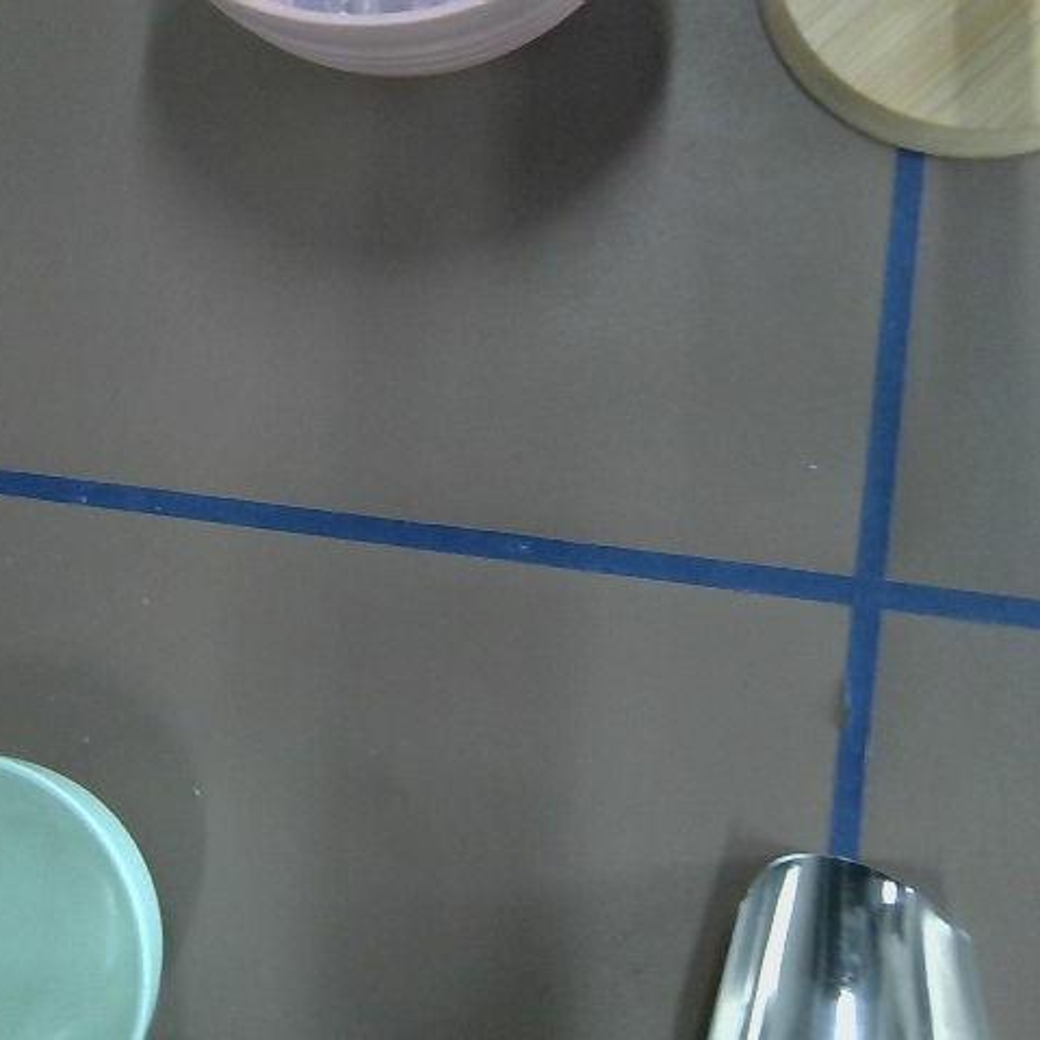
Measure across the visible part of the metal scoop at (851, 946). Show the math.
Actual span ≈ 7.9 cm
Opposite edges: (731, 946), (971, 946)
Apparent span = 971 − 731 = 240 px
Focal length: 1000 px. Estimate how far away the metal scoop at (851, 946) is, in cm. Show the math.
Depth = focal length × actual span / apparent span = 1000 × 7.9 / 240 = 32.9 cm
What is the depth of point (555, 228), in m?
0.372
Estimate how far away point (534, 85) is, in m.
0.378
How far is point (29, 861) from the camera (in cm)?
37.1
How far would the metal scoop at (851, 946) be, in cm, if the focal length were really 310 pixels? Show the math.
Depth = focal length × actual span / apparent span = 310 × 7.9 / 240 = 10.2 cm
